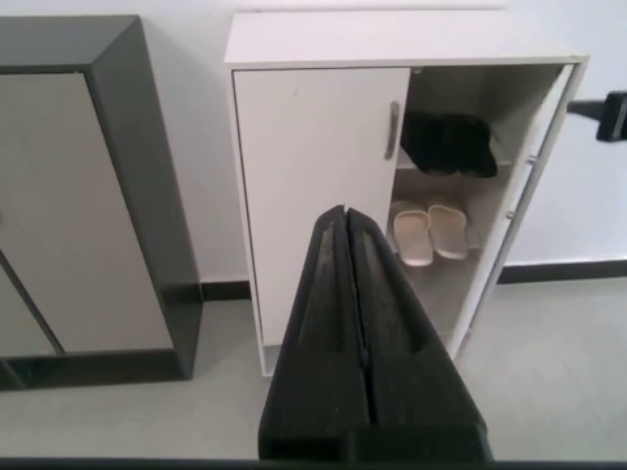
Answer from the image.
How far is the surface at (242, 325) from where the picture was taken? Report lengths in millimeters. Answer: About 1155 mm from the camera.
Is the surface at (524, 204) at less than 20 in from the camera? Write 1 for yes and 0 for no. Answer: 0
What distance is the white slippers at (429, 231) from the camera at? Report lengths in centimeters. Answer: It's 91.8 cm away.
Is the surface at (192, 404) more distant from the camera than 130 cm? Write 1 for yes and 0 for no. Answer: 0
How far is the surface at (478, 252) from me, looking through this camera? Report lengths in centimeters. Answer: Looks like 90.8 cm.
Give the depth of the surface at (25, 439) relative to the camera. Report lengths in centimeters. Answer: I'd say 94.3 cm.
